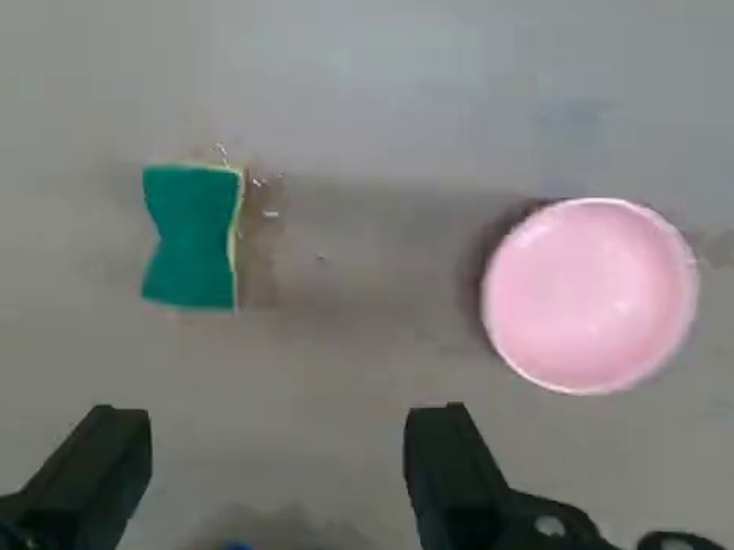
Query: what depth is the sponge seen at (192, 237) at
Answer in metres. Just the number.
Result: 0.420
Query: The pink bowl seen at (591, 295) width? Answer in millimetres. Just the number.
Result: 139
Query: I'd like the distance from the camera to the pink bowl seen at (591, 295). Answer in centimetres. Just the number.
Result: 42.8
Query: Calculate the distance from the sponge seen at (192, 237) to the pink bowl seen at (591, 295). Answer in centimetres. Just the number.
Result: 28.8
